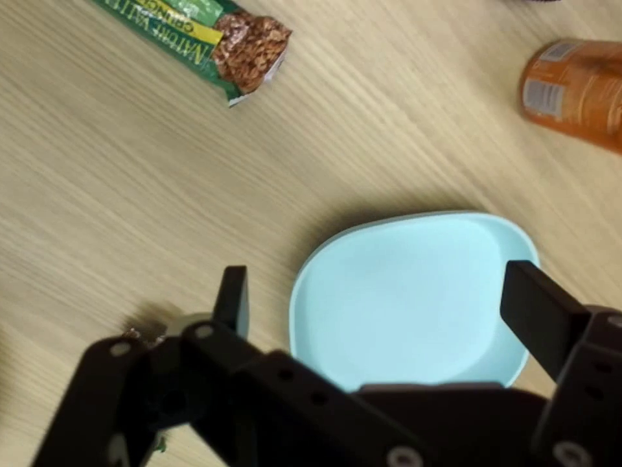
Find the depth of the light blue plate at x=412, y=265. Answer in inches. Use a full sentence. Answer: The light blue plate at x=412, y=265 appears at a camera distance of 14.4 inches.
Work out how far the light blue plate at x=412, y=265 is from pixel x=348, y=96. Answer in inches. Use a full sentence. Answer: The straight-line distance between the light blue plate at x=412, y=265 and pixel x=348, y=96 is 5.4 inches.
Check whether the distance from the camera to pixel x=107, y=282 exceeds 6.4 inches. (yes/no) Answer: yes
Estimate the true distance between pixel x=607, y=346 and pixel x=107, y=282. Answer in inches. Use a full sentence. Answer: Measured in 3D, the distance from pixel x=607, y=346 to pixel x=107, y=282 is 12.3 inches.
Checking: how far is pixel x=523, y=332 from pixel x=275, y=26? Answer in inches. Use a full sentence. Answer: Measured point to point, pixel x=523, y=332 and pixel x=275, y=26 are 8.0 inches apart.
what depth is pixel x=275, y=26 at
Answer in inches. Use a full sentence. Answer: Pixel x=275, y=26 has a depth from the camera of 10.4 inches.
